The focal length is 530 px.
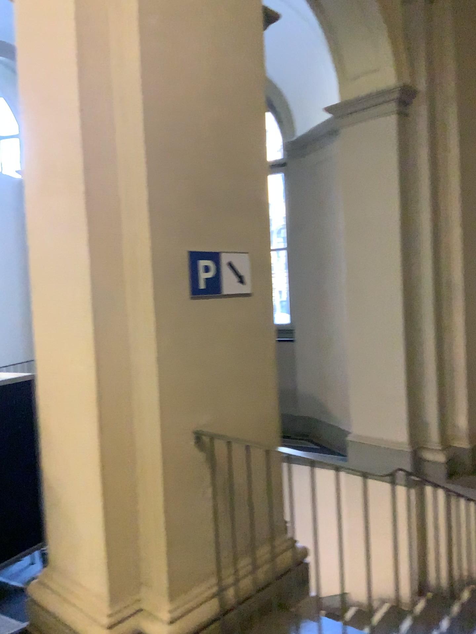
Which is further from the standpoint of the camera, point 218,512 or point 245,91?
point 245,91

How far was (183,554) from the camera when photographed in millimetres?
2400

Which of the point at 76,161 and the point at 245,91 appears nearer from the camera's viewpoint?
the point at 76,161

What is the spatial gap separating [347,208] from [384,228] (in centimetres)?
40

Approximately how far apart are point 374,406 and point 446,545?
1199 millimetres

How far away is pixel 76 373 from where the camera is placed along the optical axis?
2.30 m

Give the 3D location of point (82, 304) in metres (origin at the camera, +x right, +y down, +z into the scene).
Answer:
(-0.66, -0.02, 2.25)

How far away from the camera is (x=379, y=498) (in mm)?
4523

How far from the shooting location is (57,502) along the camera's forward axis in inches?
98.1

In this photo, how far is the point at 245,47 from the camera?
8.98ft

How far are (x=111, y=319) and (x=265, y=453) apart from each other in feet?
3.69

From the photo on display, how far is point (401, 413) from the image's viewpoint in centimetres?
452

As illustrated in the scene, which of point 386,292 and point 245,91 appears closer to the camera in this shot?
point 245,91

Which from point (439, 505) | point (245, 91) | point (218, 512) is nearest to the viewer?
point (218, 512)

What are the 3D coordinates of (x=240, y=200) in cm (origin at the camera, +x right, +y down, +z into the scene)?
(2, -56, 271)

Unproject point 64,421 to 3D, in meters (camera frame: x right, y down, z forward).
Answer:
(-0.78, 0.50, 2.38)

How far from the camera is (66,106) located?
2.24m

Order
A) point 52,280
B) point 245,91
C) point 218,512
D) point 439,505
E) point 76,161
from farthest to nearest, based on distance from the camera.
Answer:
point 439,505 > point 245,91 > point 218,512 > point 52,280 > point 76,161

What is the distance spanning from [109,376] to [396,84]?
11.2ft

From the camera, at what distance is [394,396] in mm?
4527

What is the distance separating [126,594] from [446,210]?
3721 mm

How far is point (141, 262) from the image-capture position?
2268mm

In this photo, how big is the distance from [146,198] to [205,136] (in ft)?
1.67
